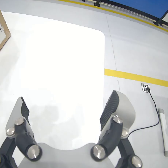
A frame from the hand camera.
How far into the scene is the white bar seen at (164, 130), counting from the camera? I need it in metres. About 0.885 m
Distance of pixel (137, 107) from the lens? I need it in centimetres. About 94.3 cm
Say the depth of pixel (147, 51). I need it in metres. About 1.475 m
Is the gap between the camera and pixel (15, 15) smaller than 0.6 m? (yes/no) Yes
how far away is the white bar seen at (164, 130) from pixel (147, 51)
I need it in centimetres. About 114.3 cm
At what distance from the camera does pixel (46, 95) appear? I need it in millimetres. About 226 mm
